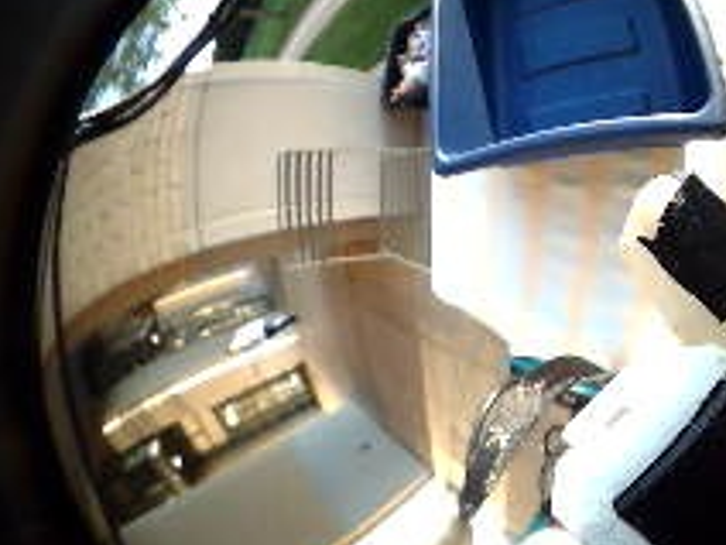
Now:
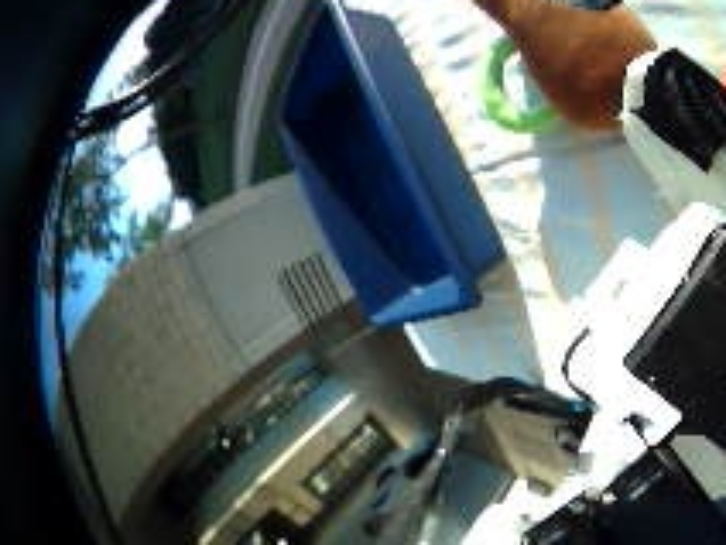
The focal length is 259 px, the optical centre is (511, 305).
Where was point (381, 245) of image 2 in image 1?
[485, 91]
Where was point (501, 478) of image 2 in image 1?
[417, 475]
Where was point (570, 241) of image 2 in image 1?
out of view
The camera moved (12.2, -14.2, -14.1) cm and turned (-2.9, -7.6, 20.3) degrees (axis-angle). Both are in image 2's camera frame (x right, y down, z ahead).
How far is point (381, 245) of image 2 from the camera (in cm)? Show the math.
In image 1: (485, 91)
Lens distortion: too large to triangulate
Depth ≈ 38.0 cm
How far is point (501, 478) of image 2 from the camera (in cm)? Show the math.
In image 1: (417, 475)
Lens distortion: too large to triangulate
Depth ≈ 309.2 cm
